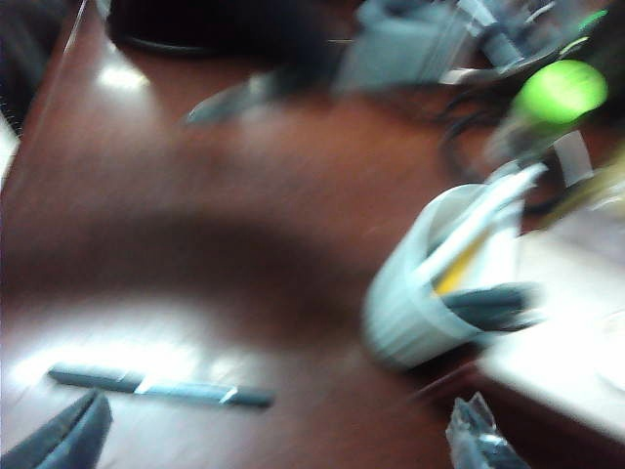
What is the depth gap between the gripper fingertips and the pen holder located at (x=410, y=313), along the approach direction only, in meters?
0.129 m
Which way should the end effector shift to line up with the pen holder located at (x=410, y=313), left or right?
Right
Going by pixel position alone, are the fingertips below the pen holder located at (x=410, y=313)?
Yes
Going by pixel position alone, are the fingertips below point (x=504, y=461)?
No
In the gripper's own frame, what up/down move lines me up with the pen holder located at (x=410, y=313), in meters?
0.088 m down
